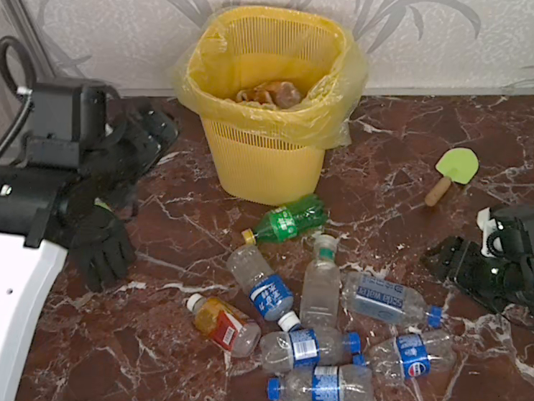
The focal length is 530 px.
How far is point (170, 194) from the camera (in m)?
1.067
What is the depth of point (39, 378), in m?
0.839
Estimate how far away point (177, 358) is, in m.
0.856
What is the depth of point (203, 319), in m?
0.850
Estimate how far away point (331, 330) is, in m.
0.852
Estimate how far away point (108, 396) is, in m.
0.821
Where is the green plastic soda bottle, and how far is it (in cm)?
(309, 213), 97.6 cm
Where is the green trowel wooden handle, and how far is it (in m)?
(461, 165), 1.107 m
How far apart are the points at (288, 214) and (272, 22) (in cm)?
35.3
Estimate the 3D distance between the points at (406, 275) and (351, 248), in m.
0.110
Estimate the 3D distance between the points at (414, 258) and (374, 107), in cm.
38.9
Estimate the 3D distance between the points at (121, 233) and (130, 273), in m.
0.084
